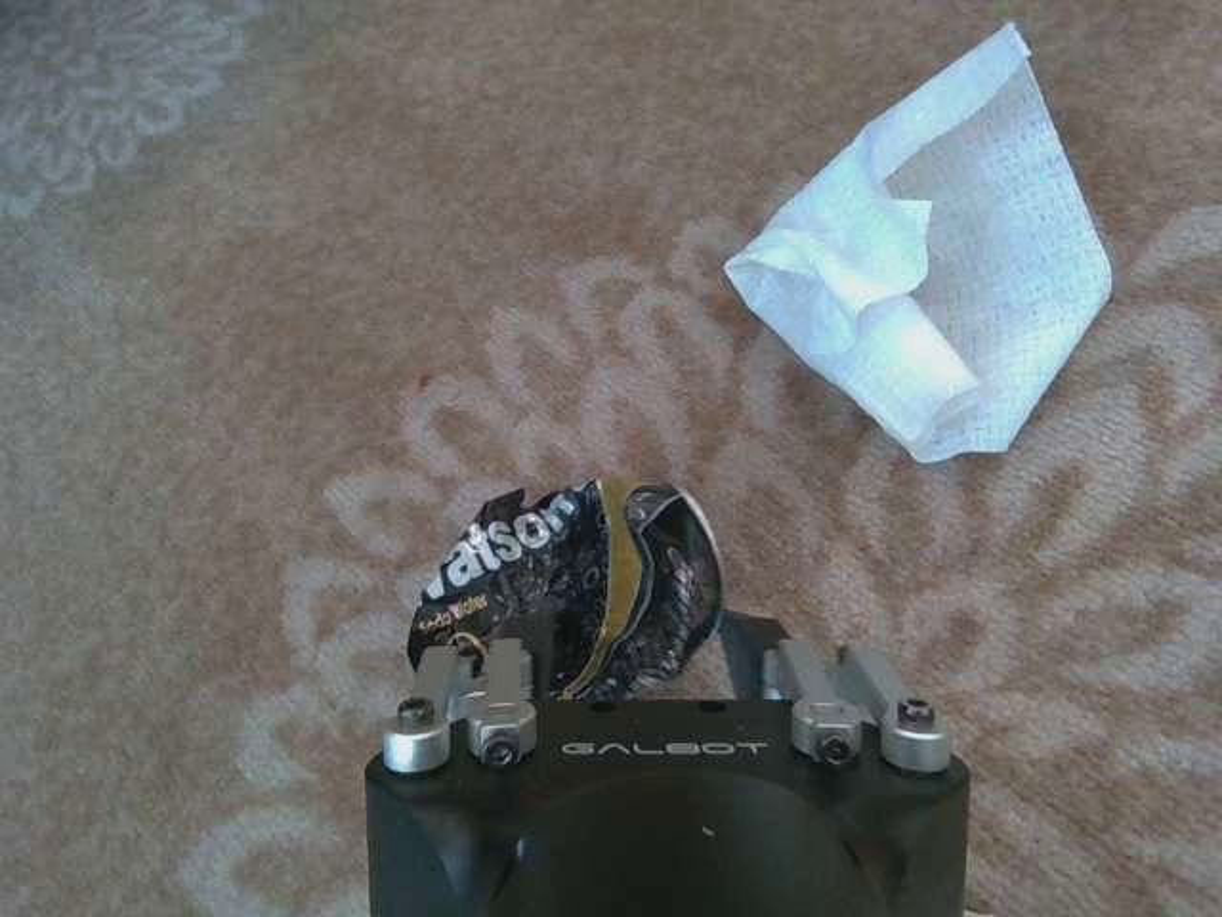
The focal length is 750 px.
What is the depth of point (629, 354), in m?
0.30
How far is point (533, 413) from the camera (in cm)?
29.7
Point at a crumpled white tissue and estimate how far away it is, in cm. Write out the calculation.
Pixel: (936, 308)
Edges: (836, 385), (1066, 155)
Span in pixels = √((1066 − 836)² + (385 − 155)²) = 325 px
Real span ≈ 10.3 cm
Depth = focal length × real span / span in pixels = 750 × 10.3 / 325 = 23.8 cm
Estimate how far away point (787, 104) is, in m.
0.34
